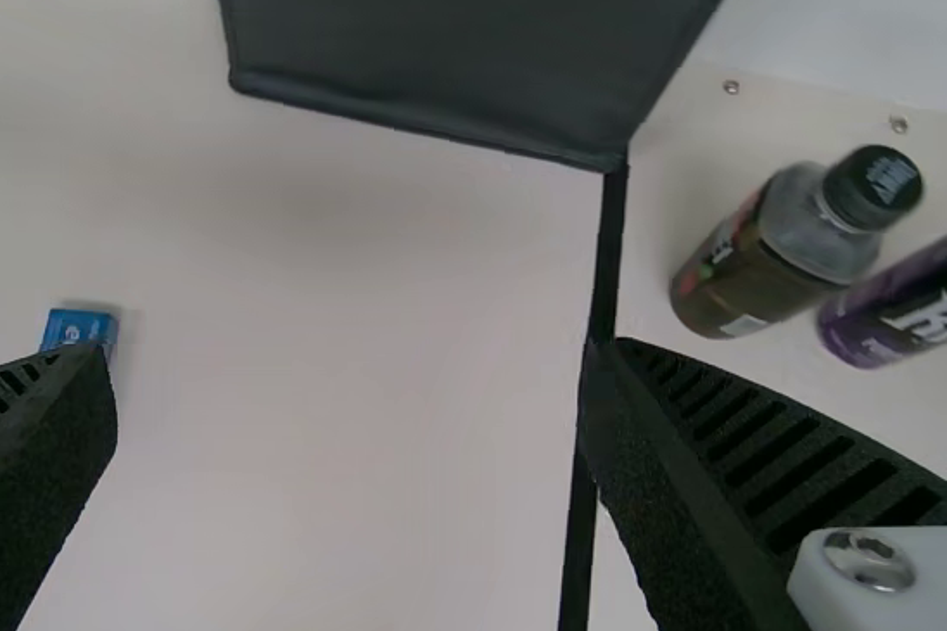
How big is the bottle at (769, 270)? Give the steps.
Physical span: about 16.3 cm
Edge pixels: (701, 334), (896, 152)
Span in the image = sqrt((896 - 701)^2 + (334 - 152)^2) = 267 px
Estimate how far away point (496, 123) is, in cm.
49.1
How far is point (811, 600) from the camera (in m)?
0.060
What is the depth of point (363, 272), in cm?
46.6
